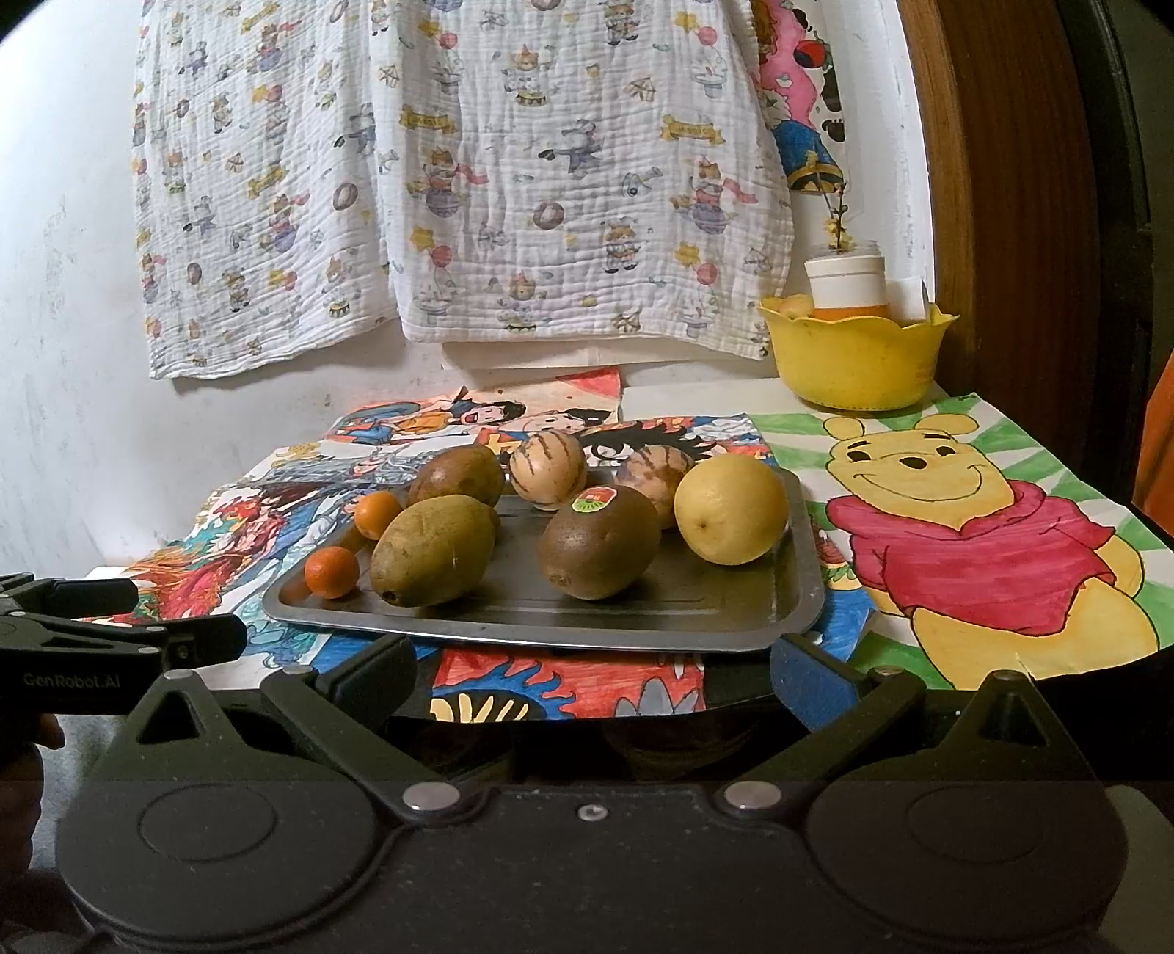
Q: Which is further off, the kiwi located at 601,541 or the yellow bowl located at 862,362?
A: The yellow bowl is deeper.
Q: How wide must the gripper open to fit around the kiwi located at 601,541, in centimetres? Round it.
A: Looks like 6 centimetres.
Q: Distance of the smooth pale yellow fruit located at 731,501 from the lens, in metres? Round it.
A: It's about 0.25 metres away.
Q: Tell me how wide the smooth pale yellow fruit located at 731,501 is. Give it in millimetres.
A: 55 millimetres wide.
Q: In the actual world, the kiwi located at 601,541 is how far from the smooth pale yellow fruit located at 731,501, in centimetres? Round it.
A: I'd say 6 centimetres.
